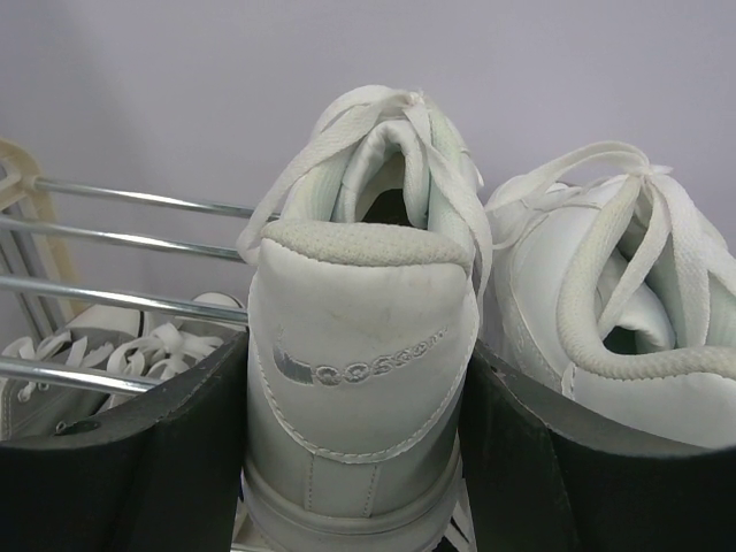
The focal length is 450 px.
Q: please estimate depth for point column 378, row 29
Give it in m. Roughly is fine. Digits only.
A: 0.32
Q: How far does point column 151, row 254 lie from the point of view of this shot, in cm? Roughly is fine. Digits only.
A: 51
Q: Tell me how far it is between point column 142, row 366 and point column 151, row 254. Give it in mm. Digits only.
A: 235
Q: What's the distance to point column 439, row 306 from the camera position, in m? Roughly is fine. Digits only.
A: 0.09
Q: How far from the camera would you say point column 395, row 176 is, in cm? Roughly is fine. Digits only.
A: 16
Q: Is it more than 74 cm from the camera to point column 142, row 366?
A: No.
